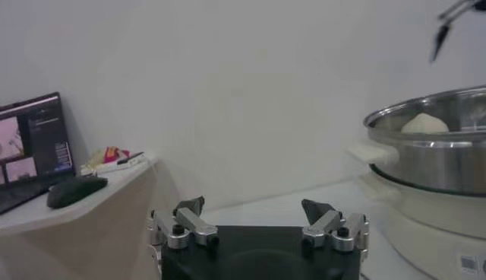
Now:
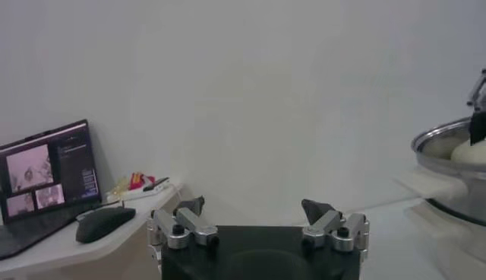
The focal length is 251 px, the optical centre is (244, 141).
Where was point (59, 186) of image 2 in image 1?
[31, 159]
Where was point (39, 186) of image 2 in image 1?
[9, 158]
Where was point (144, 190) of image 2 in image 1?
[118, 163]
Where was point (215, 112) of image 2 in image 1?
[189, 88]
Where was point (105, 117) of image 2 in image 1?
[78, 91]
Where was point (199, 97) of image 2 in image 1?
[174, 73]
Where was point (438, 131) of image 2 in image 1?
[389, 110]
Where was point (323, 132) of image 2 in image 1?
[292, 111]
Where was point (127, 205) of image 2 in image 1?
[99, 175]
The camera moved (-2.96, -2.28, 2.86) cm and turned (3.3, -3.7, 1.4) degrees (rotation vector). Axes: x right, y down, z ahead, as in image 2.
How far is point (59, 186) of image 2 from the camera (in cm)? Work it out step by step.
Match in image 1: (31, 159)
Lens distortion: small
Without the rotation = (31, 159) rotated by (-3.3, 3.7, -1.4) degrees = (57, 177)
Parallax in y = 177 - 186 = -9 px, too small to triangulate
Estimated depth ≈ 75.8 cm
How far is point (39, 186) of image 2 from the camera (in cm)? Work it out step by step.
Match in image 1: (9, 158)
Lens distortion: small
Without the rotation = (9, 158) rotated by (-3.3, 3.7, -1.4) degrees = (37, 177)
Parallax in y = 177 - 186 = -9 px, too small to triangulate
Estimated depth ≈ 77.3 cm
